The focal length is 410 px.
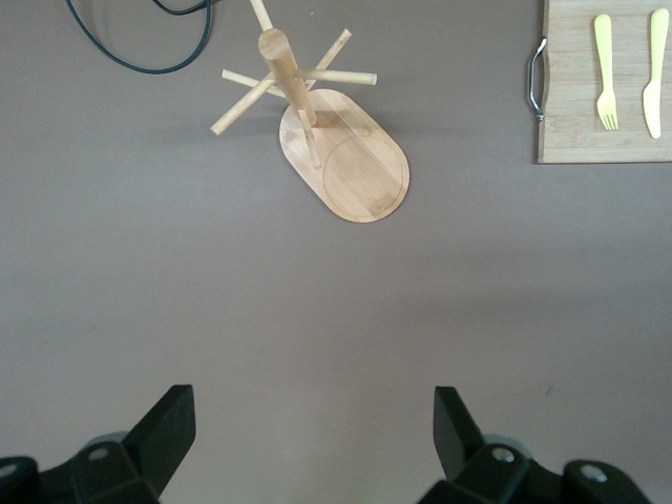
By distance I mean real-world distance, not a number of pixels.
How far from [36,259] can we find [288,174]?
427mm

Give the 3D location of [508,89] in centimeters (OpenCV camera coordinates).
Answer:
(25.2, -24.8, 60.1)

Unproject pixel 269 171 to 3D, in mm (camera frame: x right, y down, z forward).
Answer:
(-107, -130, 622)

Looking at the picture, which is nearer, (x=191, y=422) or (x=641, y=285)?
(x=191, y=422)

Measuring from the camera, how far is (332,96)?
1.959ft

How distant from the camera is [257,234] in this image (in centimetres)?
63.4

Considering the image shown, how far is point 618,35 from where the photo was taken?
0.575 meters

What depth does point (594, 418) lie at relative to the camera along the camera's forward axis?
0.658 meters

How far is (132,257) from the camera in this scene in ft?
2.105

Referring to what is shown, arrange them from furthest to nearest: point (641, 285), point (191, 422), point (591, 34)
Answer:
point (641, 285)
point (591, 34)
point (191, 422)

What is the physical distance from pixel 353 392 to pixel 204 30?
0.602 metres

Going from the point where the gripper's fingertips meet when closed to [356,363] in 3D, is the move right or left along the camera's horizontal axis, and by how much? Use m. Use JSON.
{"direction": "right", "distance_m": 0.038}

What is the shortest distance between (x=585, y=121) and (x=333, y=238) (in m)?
0.408

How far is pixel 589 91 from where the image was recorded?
58.4cm

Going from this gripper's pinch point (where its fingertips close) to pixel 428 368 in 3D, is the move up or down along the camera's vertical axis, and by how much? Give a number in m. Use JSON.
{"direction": "down", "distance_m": 0.117}

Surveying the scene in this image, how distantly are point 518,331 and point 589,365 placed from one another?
13.1 cm

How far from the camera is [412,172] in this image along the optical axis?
2.027ft

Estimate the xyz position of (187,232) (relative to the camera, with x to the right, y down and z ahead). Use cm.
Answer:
(-23.8, -3.7, 63.5)

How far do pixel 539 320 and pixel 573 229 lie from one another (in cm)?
15.2

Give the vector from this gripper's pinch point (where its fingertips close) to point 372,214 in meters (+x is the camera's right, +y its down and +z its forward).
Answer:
(0.060, -0.125, 0.452)

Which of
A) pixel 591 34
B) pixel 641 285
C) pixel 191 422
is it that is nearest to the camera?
pixel 191 422

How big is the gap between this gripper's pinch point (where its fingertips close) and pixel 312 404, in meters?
0.533

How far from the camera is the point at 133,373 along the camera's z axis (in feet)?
2.179

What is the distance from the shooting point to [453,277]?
0.636m

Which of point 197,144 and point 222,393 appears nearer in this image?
point 197,144

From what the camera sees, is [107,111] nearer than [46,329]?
Yes

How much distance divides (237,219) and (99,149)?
23.9cm
